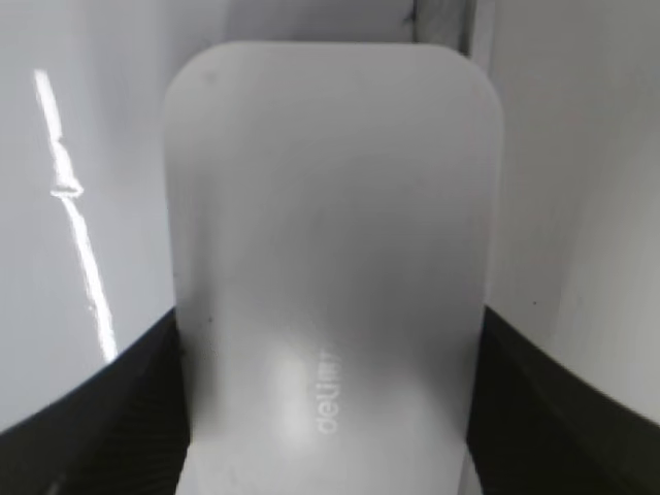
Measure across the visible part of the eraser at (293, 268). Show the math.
True size ~ 6.1 cm
Edges: (174, 268), (486, 268)
Apparent size = 486 - 174 = 312 px
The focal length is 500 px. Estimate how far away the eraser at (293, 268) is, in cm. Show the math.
Distance = focal length * true size / apparent size = 500 * 6.1 / 312 = 9.8 cm
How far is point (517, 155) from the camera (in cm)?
13.6
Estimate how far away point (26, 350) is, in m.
0.172
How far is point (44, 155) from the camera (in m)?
0.141
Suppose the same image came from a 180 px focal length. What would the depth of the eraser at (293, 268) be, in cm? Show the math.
Distance = focal length * true size / apparent size = 180 * 6.1 / 312 = 3.5 cm
